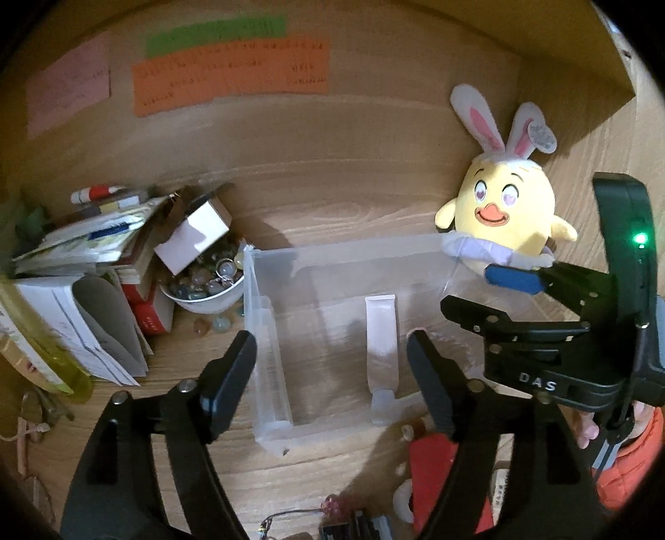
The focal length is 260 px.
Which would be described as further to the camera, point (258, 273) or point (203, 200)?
point (258, 273)

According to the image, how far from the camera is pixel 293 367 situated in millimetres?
221

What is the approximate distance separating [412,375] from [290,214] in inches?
9.01

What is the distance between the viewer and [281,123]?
23.7cm

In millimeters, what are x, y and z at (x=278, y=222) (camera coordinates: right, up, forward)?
(-67, 58, 310)

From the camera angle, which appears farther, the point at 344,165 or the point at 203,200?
the point at 344,165

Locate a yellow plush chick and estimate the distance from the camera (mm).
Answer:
(498, 207), 263 mm

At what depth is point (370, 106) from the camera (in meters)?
0.251

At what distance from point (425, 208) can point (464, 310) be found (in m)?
0.255

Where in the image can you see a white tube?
[382,340]

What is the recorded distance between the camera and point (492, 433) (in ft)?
0.160

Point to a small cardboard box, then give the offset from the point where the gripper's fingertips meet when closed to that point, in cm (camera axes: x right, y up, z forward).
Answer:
[195, 232], offset (-12.3, 6.7, 7.6)

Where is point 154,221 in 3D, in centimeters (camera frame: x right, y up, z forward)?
(-16.6, 4.4, 19.4)

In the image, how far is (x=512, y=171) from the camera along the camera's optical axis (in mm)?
245

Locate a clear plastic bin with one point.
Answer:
[266, 332]

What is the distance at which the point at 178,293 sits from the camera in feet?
0.690

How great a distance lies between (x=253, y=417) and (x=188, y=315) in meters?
0.190

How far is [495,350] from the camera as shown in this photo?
106 millimetres

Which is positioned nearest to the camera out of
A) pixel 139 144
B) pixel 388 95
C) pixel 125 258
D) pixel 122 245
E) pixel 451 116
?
pixel 122 245

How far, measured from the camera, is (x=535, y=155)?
0.878 ft

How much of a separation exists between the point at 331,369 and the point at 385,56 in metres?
0.340
